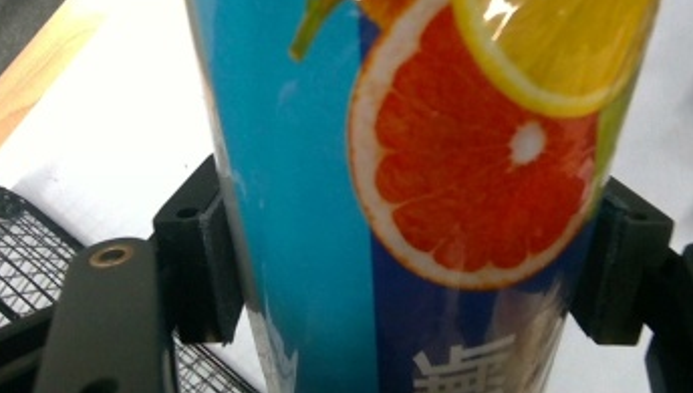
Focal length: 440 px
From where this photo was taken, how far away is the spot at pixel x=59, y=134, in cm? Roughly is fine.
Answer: 33
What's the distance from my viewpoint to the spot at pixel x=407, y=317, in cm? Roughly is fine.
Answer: 6
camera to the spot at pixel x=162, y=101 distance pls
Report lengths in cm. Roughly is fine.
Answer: 33
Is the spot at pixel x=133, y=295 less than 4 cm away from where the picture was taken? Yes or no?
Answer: No
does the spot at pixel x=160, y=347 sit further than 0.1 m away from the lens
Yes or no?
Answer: No
